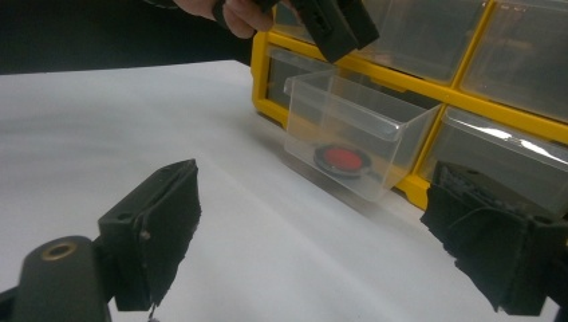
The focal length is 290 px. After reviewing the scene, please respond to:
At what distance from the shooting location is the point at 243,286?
200mm

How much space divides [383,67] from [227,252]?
237 millimetres

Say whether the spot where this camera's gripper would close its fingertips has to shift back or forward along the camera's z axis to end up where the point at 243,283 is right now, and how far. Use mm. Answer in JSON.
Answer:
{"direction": "forward", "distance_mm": 89}

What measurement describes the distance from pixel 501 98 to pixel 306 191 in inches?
7.43

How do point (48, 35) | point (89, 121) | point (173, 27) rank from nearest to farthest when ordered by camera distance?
point (89, 121), point (48, 35), point (173, 27)

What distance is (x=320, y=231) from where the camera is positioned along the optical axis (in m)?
0.26

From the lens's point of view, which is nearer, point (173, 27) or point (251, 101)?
point (251, 101)

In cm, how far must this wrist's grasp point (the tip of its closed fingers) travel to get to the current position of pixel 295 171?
22.0

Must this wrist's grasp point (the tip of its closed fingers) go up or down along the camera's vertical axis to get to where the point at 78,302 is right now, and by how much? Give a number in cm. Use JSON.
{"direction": "down", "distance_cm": 1.8}

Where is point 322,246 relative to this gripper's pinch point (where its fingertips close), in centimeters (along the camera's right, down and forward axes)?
(2.3, 6.4, 12.8)

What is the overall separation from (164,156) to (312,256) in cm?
19.7

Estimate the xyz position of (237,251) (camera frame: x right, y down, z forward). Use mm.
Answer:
(-35, 70, 225)

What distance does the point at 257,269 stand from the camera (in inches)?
8.41

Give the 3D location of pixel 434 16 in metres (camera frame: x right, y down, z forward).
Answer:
(0.134, -0.127, 0.257)

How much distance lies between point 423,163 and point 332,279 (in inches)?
6.36

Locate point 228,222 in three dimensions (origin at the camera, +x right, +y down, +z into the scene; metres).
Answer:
(-0.047, 0.053, 0.250)

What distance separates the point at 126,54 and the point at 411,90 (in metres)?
0.51

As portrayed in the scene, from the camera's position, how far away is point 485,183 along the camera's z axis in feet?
0.26

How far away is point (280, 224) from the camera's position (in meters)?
0.26

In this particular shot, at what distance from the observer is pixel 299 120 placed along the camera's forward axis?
0.944 feet

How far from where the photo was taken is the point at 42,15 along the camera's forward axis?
1.484ft

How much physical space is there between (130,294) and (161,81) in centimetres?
51.4

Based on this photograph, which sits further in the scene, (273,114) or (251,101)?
(251,101)

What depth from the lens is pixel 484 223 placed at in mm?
72

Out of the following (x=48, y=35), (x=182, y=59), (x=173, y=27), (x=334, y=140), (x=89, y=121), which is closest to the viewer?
(x=334, y=140)

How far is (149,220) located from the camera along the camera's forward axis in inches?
2.63
